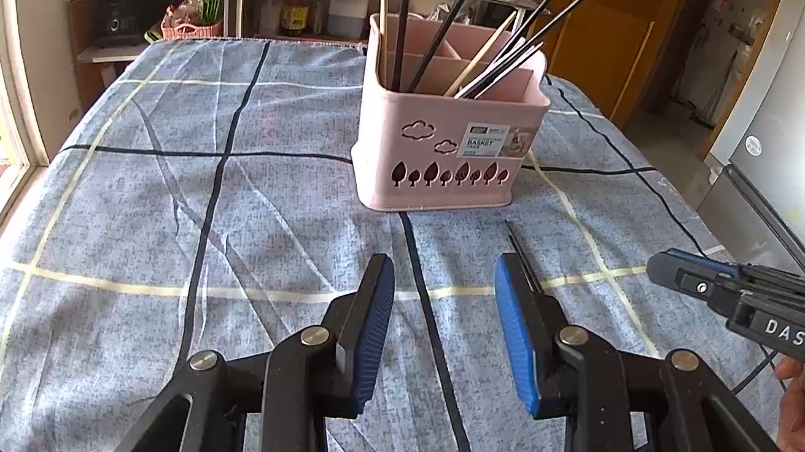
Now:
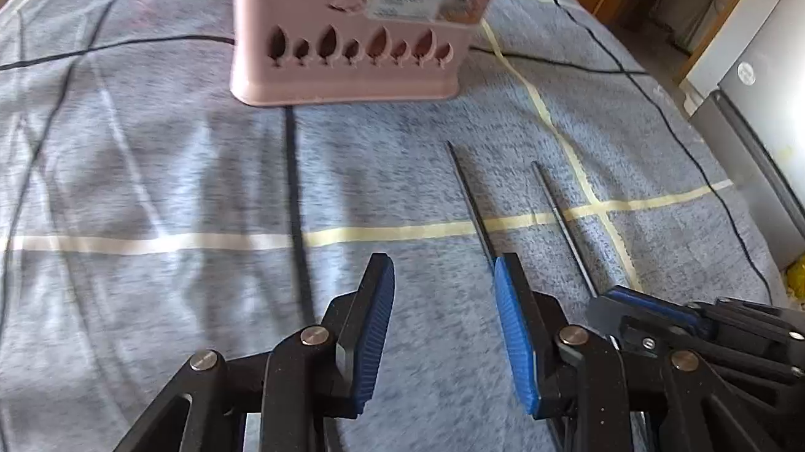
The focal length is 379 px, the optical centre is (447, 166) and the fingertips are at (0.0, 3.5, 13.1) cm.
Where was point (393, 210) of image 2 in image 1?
[478, 277]
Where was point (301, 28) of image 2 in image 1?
[416, 163]
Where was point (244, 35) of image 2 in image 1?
[377, 166]
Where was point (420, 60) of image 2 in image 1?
[488, 181]
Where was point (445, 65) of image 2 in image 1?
[503, 183]
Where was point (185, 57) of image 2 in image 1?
[318, 172]
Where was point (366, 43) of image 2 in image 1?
[455, 172]
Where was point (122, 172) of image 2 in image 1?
[292, 250]
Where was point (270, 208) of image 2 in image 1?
[404, 277]
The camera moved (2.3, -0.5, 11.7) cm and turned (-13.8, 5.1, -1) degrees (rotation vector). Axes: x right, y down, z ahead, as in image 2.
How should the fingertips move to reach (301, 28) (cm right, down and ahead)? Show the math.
Same point in image 1: (416, 163)
Lens distortion: too large to triangulate
Depth ≈ 17.3 cm
Right of the camera ≈ -7.4 cm
Down from the camera ≈ -7.0 cm
Offset = (right, down, depth) - fingertips = (-7.4, -7.0, 17.3) - (0.0, 3.5, 13.1) = (-7.4, -10.5, 4.2) cm
Between the fingers? no
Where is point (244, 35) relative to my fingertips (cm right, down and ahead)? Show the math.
Same point in image 1: (377, 166)
Lens distortion: too large to triangulate
Depth ≈ 16.7 cm
Right of the camera ≈ -10.5 cm
Down from the camera ≈ -6.8 cm
Offset = (right, down, depth) - fingertips = (-10.5, -6.8, 16.7) - (0.0, 3.5, 13.1) = (-10.5, -10.3, 3.6) cm
Between the fingers? no
